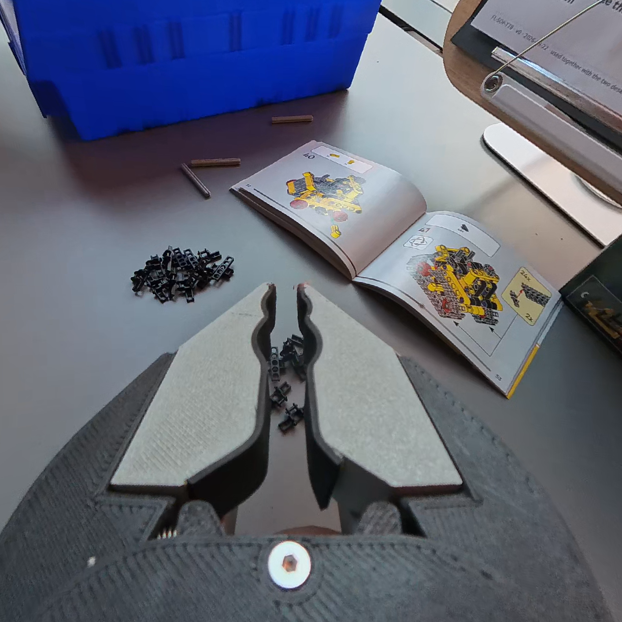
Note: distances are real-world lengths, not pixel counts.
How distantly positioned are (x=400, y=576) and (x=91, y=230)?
10.28 inches

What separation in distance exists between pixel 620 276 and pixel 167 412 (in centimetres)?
25.6

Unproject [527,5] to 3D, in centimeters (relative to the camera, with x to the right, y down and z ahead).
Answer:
(15.0, -21.4, 26.5)

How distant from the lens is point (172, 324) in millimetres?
207

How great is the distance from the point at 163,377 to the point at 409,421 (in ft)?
0.192

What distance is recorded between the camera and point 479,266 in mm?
253

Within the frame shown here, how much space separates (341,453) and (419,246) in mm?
213

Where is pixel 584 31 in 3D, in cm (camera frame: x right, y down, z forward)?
(17.8, -18.2, 25.0)

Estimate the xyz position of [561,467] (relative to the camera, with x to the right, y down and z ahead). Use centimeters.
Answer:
(13.6, 8.6, 20.1)

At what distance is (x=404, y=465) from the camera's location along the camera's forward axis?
0.068 metres

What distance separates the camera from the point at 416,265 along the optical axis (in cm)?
24.3

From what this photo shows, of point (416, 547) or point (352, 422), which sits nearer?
point (416, 547)

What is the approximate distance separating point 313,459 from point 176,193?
0.808 ft

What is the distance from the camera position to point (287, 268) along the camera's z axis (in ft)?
0.798

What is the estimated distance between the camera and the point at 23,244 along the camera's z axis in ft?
0.715

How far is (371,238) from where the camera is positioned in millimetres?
257

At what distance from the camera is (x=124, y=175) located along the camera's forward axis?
265 millimetres

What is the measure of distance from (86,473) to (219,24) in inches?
12.20

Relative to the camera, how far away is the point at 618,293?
0.735 ft
